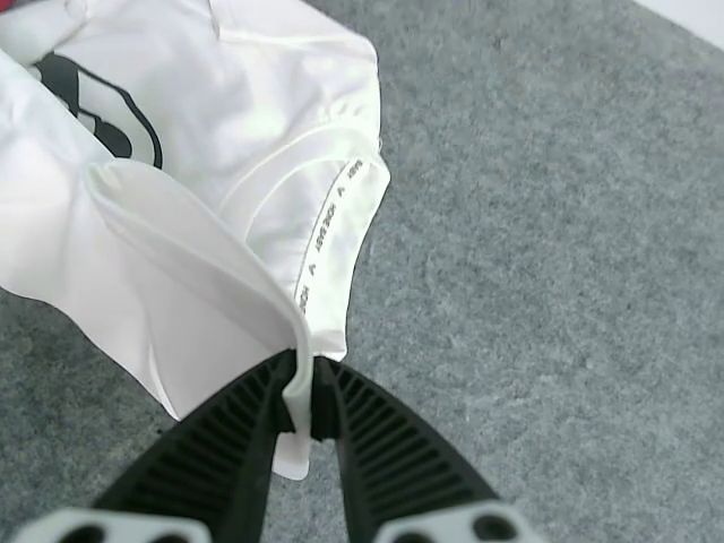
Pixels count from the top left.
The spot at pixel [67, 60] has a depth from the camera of 9.6 inches.
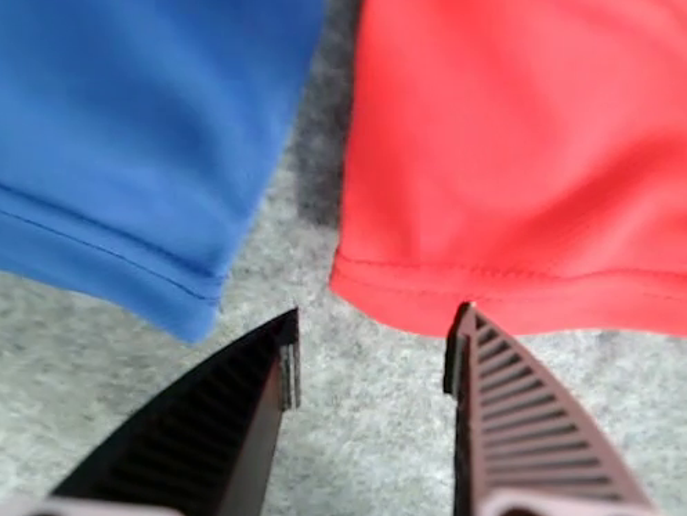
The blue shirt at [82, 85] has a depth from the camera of 4.7 inches.
